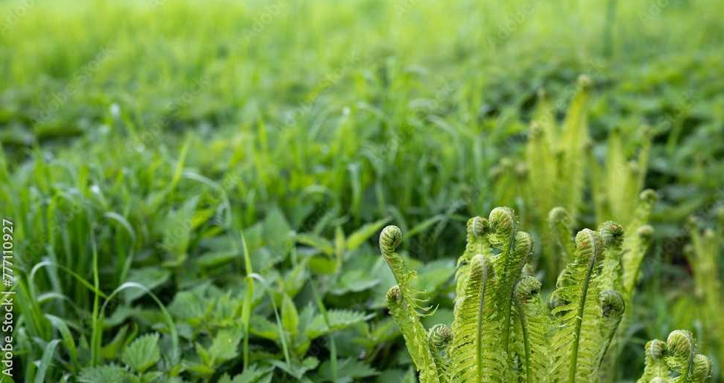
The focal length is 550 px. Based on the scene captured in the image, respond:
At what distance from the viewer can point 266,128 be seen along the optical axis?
269 cm

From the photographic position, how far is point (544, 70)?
11.4ft

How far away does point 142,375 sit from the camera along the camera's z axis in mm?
1225

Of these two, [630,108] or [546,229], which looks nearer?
[546,229]

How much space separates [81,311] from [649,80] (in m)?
3.21

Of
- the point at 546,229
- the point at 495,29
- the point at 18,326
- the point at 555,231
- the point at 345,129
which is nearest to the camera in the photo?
the point at 555,231

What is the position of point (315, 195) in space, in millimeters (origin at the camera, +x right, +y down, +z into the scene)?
(-181, 14, 2128)

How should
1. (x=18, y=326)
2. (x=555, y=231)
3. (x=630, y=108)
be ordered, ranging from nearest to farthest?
(x=555, y=231) → (x=18, y=326) → (x=630, y=108)

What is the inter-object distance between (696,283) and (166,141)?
254cm

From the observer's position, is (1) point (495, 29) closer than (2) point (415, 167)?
No

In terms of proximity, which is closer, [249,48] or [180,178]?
[180,178]

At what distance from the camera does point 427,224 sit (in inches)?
70.2

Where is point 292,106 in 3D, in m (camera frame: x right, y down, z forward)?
(-0.43, -0.52, 3.35)

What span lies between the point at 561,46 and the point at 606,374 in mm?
2883

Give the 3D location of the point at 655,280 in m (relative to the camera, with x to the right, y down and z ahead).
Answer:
(1.11, 0.34, 2.07)

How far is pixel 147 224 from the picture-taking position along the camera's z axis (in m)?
1.87

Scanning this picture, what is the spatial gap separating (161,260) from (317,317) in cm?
75

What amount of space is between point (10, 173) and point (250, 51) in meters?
2.16

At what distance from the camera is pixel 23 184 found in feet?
6.94

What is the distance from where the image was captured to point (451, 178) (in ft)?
7.60

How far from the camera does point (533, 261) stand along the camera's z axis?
1.90 m

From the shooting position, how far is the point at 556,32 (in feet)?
13.7

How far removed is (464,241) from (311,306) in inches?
33.1
